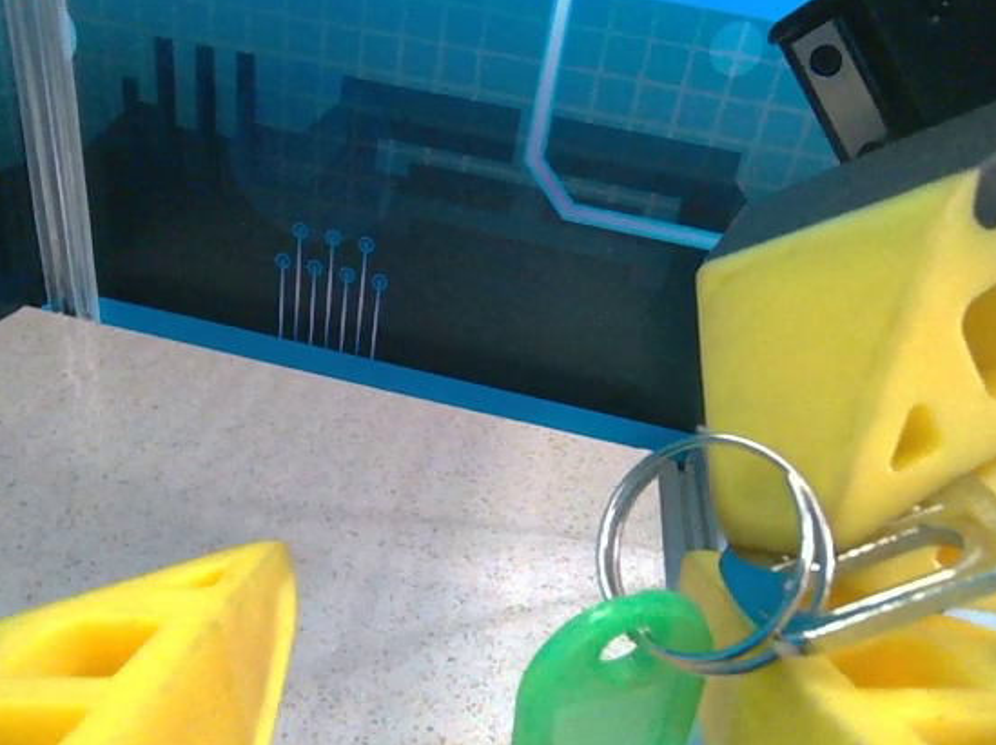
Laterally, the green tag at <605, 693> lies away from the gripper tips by 0.5 inches to the right.
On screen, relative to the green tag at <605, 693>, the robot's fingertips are higher.
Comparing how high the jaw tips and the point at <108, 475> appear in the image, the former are lower.
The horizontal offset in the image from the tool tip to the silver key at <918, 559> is 1.6 inches to the right.
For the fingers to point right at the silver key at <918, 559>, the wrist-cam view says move up.
